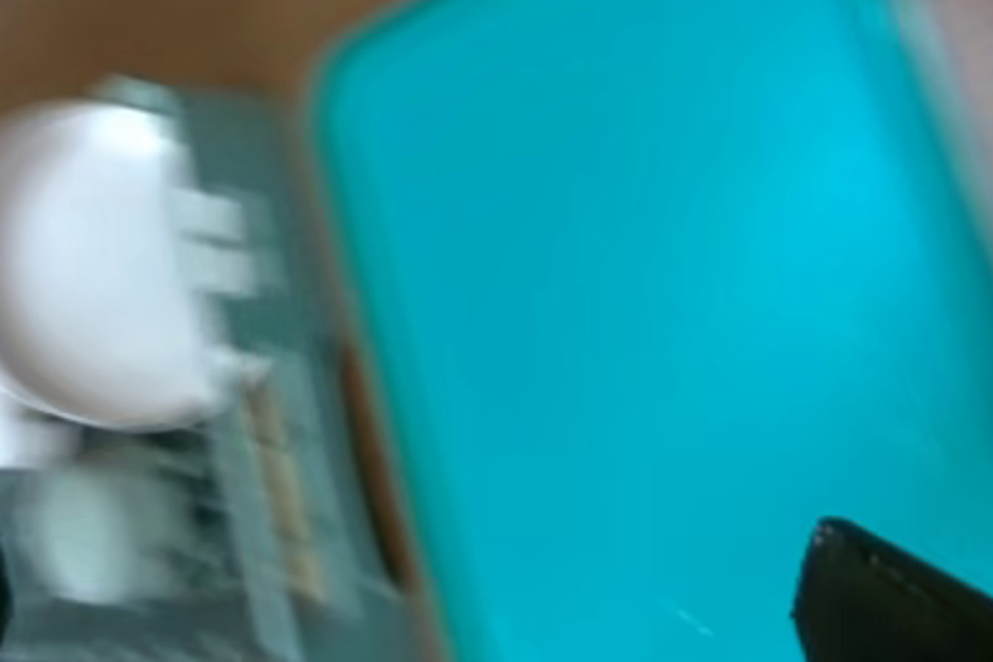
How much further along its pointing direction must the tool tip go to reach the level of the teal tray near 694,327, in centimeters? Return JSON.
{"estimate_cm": 27.8}

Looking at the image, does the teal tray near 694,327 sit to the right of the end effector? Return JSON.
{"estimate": true}

